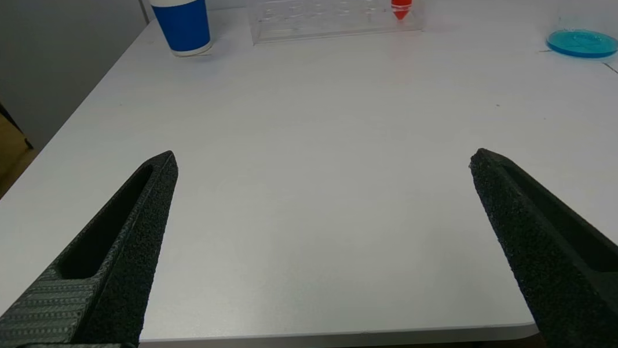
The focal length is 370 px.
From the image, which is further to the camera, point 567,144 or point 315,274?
point 567,144

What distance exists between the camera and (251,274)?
0.811 ft

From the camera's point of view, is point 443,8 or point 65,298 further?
point 443,8

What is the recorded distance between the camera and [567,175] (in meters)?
0.288

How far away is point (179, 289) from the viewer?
0.243 m

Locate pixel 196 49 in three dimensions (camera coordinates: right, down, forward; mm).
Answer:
(-156, -172, 509)

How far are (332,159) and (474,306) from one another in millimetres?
159

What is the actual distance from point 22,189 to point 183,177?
0.504 feet

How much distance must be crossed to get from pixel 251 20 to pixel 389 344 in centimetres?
46.7

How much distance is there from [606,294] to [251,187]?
26.0 cm

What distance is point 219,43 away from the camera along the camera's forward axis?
539mm

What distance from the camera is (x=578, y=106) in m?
0.352

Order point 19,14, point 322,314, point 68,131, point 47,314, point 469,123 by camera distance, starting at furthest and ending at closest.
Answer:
1. point 19,14
2. point 68,131
3. point 469,123
4. point 322,314
5. point 47,314

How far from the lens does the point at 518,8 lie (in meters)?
0.536

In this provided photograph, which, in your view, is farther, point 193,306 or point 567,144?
point 567,144

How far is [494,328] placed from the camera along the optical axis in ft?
0.692

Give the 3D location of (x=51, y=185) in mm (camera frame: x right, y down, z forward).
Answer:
(-236, 10, 334)

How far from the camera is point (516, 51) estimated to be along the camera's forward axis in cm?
44.2

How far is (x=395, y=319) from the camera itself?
21.7 cm

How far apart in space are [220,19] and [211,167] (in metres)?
0.386

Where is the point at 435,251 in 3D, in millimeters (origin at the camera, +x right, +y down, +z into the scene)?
(84, 51, 249)

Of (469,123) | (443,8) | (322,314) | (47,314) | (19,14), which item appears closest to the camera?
(47,314)
